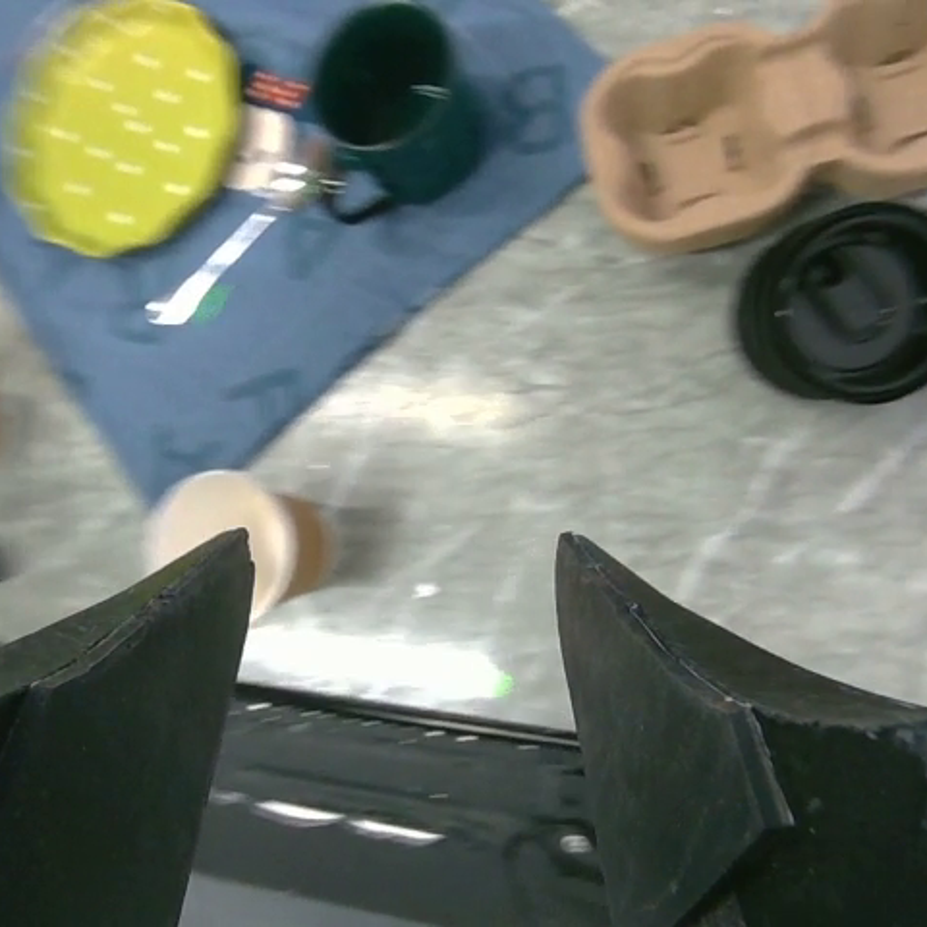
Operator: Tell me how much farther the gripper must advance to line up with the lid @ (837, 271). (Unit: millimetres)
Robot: approximately 222 mm
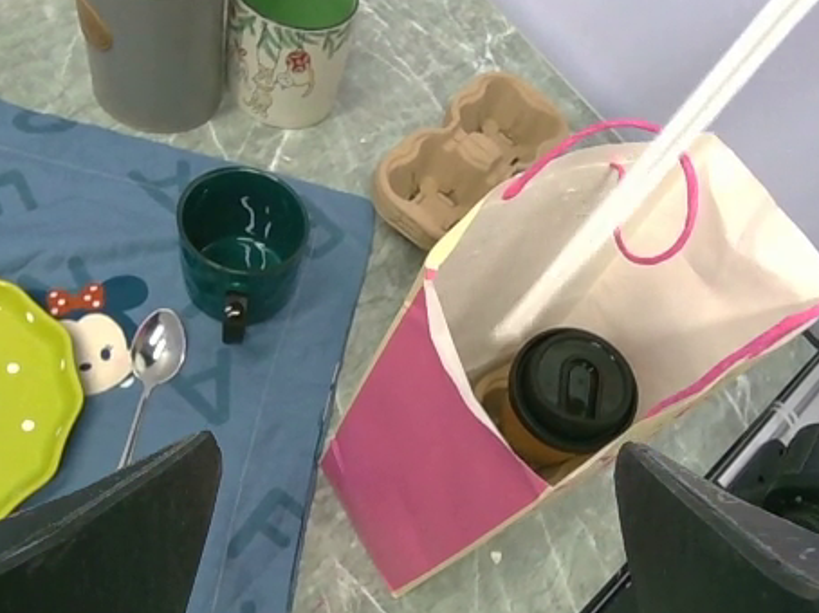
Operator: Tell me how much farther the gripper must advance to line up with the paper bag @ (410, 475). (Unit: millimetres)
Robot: approximately 114 mm
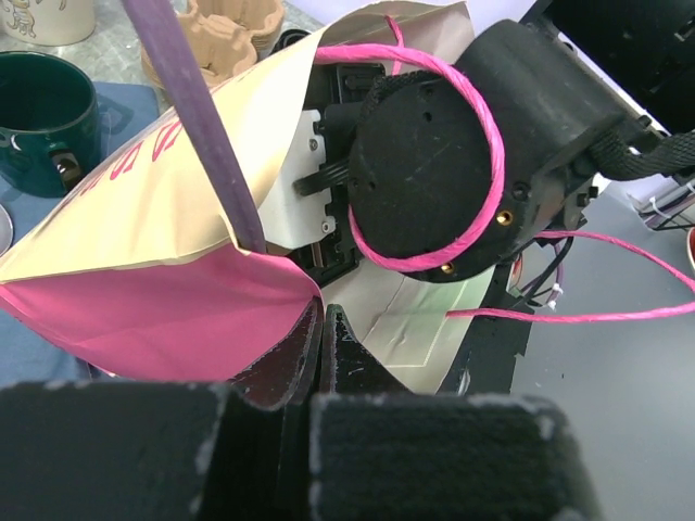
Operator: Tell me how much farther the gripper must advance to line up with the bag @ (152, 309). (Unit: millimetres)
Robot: approximately 24 mm
